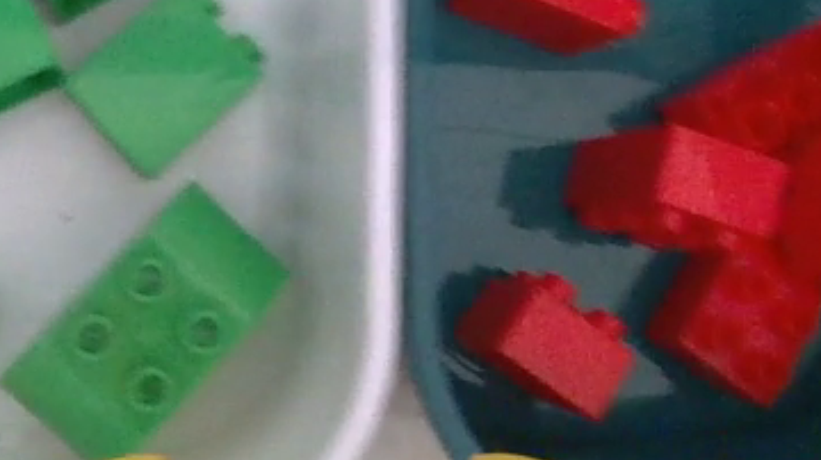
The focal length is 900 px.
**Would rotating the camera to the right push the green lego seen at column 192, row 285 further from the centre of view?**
yes

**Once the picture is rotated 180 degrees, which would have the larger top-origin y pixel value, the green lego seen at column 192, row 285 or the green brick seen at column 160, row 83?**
the green brick

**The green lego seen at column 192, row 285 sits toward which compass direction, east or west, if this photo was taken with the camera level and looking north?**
west

